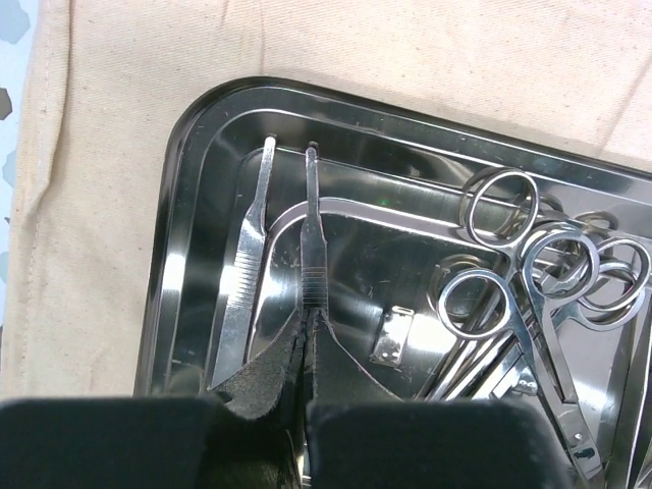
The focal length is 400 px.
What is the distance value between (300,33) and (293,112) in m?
0.026

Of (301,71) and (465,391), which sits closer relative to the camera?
(301,71)

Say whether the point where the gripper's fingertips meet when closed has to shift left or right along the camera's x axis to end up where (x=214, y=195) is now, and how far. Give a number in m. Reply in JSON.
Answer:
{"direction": "left", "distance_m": 0.034}

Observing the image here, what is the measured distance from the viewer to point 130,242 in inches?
5.86

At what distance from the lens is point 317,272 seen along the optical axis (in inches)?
5.64

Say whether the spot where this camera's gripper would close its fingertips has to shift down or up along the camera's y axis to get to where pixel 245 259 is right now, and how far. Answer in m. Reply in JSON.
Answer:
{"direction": "up", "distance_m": 0.020}

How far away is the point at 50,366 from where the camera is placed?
0.535 ft

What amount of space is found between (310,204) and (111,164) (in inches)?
2.85

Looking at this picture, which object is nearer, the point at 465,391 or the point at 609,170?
the point at 609,170

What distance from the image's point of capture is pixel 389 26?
5.14 inches

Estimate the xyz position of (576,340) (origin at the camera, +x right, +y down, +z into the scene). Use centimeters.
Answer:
(9.6, 3.7, 15.6)

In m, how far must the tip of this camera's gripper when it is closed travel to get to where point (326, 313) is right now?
0.012

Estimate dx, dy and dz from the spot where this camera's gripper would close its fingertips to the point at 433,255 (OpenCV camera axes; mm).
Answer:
(46, -22, 1)

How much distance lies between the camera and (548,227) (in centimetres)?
14.3

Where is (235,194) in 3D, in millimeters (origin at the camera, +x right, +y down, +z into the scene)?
(-35, -19, 143)

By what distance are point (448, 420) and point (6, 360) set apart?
19.7 cm

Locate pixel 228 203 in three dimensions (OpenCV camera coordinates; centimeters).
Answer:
(-3.8, -1.6, 14.4)

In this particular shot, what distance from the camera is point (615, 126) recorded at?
13.8cm

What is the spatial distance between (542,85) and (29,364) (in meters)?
0.226

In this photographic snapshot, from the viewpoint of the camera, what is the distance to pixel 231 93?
0.131m

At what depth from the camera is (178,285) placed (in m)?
0.151

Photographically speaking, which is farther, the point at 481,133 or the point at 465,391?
the point at 465,391

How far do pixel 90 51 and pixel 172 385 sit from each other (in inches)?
4.97

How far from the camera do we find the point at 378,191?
143mm

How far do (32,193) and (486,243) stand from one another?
0.538 feet
